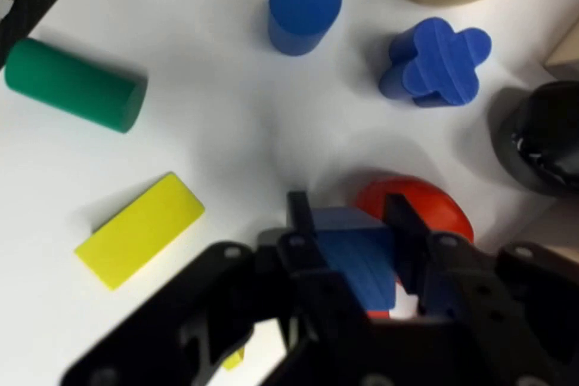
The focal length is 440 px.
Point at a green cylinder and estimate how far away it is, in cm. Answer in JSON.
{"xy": [73, 84], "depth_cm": 21.8}
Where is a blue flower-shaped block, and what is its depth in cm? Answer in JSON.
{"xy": [440, 64], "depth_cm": 19.9}
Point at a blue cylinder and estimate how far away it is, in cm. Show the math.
Position in the image: (305, 6)
Endpoints: (268, 8), (340, 8)
Span in pixels = 340 - 268 = 72 px
Actual span ≈ 2.8 cm
Distance = focal length · actual span / span in pixels = 440 · 2.8 / 72 = 17.1 cm
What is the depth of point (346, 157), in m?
0.24
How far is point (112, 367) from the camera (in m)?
0.08
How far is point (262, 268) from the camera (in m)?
0.12
